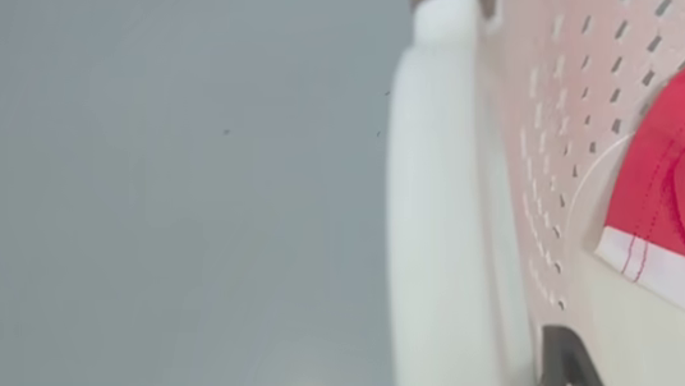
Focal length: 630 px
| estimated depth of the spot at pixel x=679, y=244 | 20.2 centimetres |
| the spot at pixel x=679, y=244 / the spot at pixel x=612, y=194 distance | 3.0 centimetres |
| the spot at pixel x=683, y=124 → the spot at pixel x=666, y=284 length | 5.8 centimetres |
